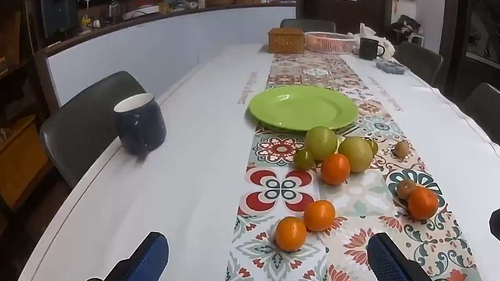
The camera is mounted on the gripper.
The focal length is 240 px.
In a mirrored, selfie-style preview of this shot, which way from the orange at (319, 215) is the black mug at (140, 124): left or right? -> Right
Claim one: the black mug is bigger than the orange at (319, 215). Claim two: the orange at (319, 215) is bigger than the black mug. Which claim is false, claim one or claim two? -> Claim two
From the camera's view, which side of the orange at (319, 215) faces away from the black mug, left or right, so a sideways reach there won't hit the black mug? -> Right
